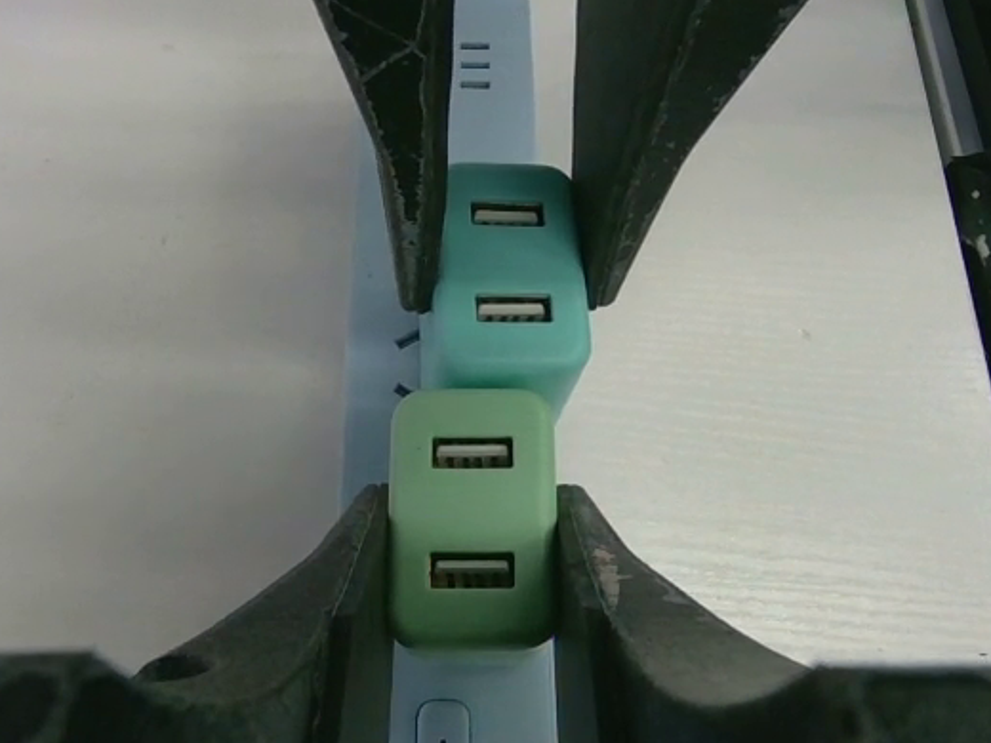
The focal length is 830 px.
**Question:** Along the line the hand is pointing, how far ahead of the fingertips does the teal cube-shaped plug at (505, 334) lie? (Unit: centimetres)
**Answer:** 0.9cm.

**Question:** How far left/right must the TCP travel to sit in line with the power strip at (471, 700)? (Unit: centimetres)
**Answer:** Left: 0.1cm.

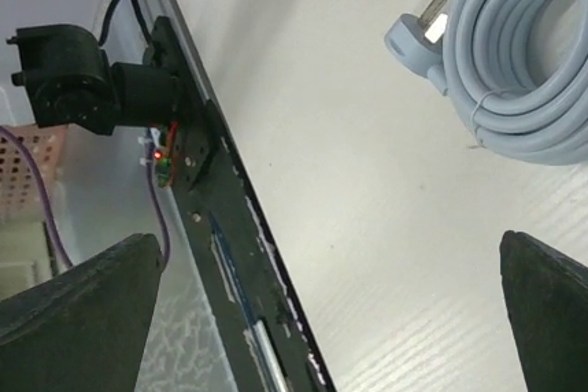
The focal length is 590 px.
**Question:** Along the line the hand is pointing, how far ahead of the fingertips does the plug at (414, 36) lie?
(1) 10.3cm (2) 16.7cm (3) 6.4cm (4) 3.9cm
**Answer:** 2

**Question:** How far left/right must the TCP travel to sit in line with the plug at (414, 36)?
(1) right: 4.4cm (2) left: 4.4cm
**Answer:** 1

